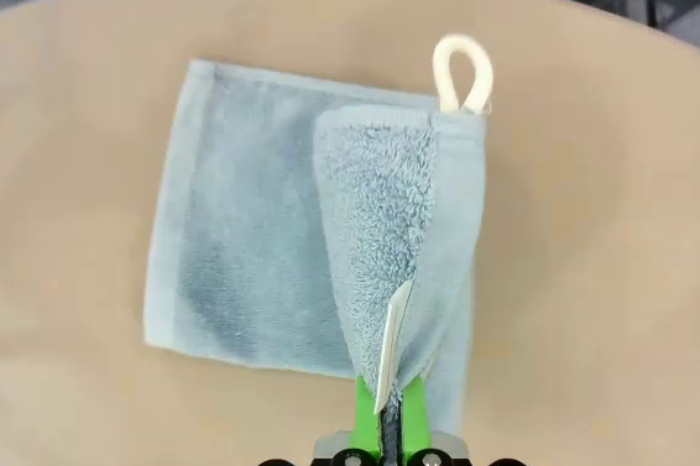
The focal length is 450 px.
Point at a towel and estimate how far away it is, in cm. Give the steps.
Position in the image: (280, 204)
Edge pixels: (299, 370), (345, 85)
Size in pixels = √((345 − 299)² + (370 − 85)²) = 289 px
Real size ≈ 18.0 cm
Depth = focal length × real size ÷ size in pixels = 450 × 18.0 ÷ 289 = 28.0 cm
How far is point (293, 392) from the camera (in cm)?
28.8
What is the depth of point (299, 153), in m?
0.254
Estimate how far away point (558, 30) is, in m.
0.250
